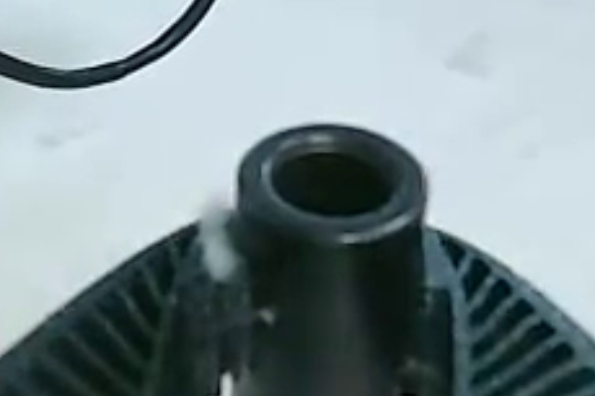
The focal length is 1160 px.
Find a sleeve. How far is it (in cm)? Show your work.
Position in the image: (327, 298)
Edges: (247, 309), (422, 309)
Size in pixels = 422 - 247 = 175 px
True size ≈ 1.8 cm
Depth = focal length · true size / size in pixels = 1160 · 1.8 / 175 = 11.9 cm
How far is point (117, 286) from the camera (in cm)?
11.7
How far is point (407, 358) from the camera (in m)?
0.13
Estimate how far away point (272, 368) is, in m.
0.12
